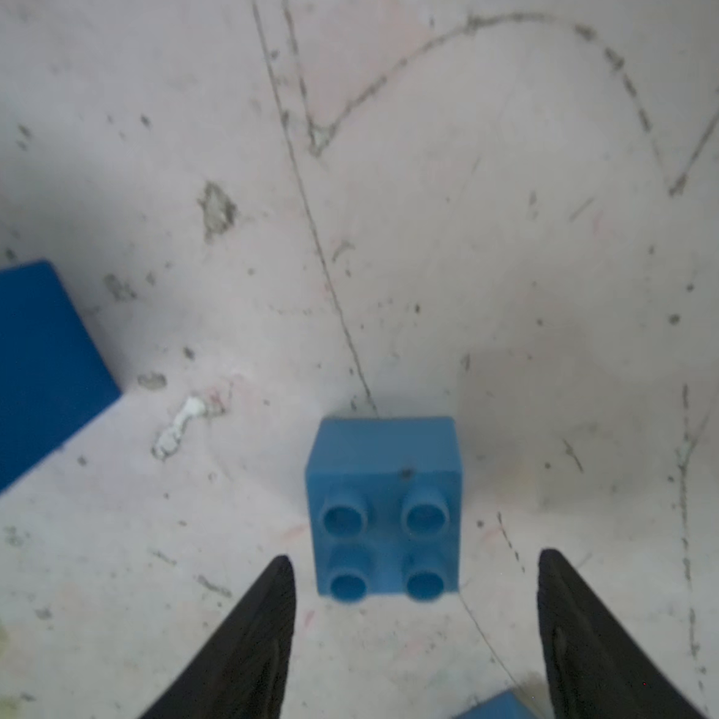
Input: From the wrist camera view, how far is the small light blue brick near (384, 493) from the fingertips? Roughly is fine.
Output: The gap is 0.03 m.
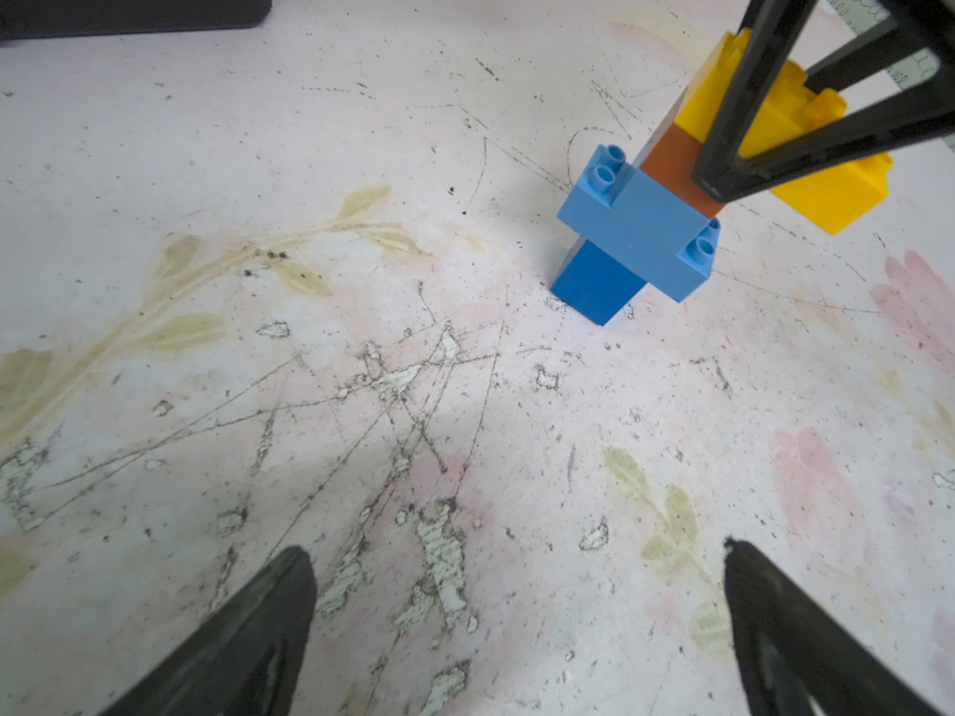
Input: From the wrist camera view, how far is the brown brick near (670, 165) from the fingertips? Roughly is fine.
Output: The gap is 0.13 m.
